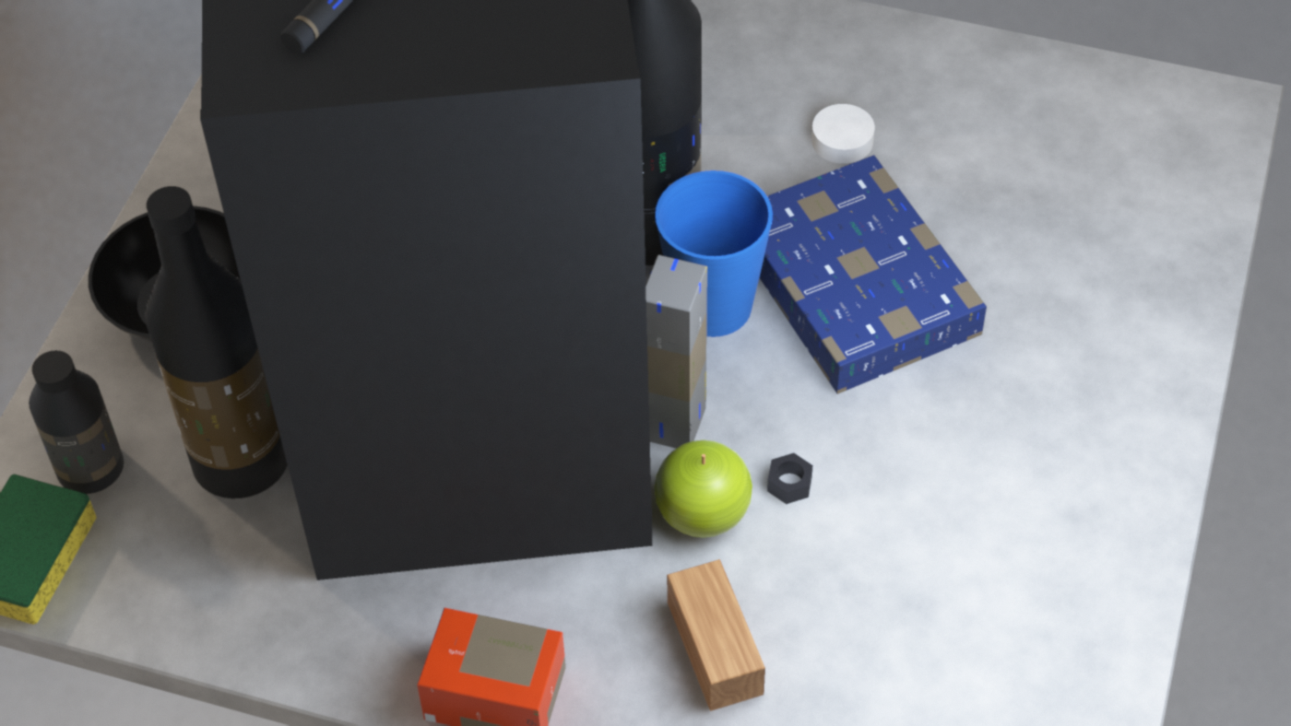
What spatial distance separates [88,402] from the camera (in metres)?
1.670

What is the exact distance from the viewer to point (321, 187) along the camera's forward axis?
134.4 cm

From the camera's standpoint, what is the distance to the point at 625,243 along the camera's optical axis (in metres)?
1.416

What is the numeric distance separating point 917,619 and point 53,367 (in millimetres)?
656

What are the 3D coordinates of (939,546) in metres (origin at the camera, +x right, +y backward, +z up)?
(0.220, -1.696, -0.138)

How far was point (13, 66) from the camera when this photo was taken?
123.13 inches

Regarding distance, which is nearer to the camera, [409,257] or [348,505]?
[409,257]

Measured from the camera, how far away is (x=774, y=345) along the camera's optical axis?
71.37 inches

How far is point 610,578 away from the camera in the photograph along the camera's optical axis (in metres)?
1.685

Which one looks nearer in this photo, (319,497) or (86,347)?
(319,497)

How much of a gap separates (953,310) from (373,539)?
0.491 meters

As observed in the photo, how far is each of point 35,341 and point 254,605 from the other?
1.273m

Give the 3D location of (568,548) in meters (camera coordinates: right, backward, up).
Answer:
(-0.057, -1.691, -0.139)

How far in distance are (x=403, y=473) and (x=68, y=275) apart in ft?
4.738

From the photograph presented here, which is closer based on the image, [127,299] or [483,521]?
[483,521]

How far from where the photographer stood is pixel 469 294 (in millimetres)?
1439

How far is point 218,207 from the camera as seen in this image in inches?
75.20
